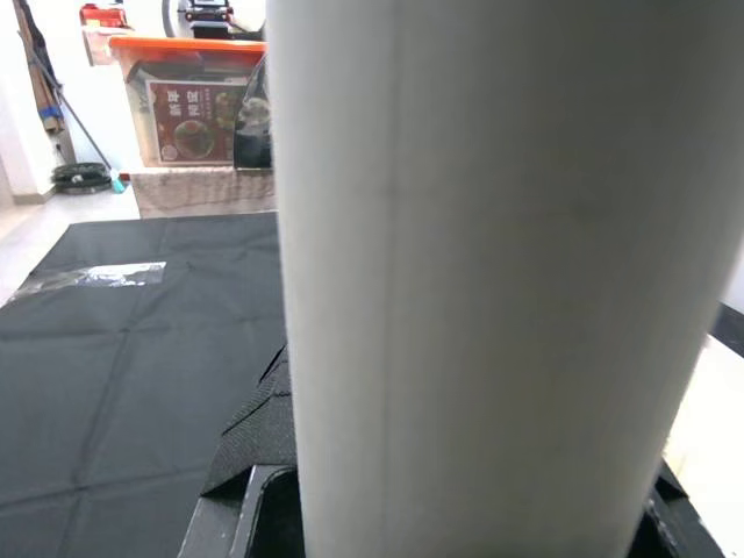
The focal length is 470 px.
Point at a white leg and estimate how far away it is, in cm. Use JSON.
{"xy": [488, 266], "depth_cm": 4.5}
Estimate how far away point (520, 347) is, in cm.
4.8
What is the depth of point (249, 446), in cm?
6.9
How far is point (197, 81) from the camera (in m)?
1.096
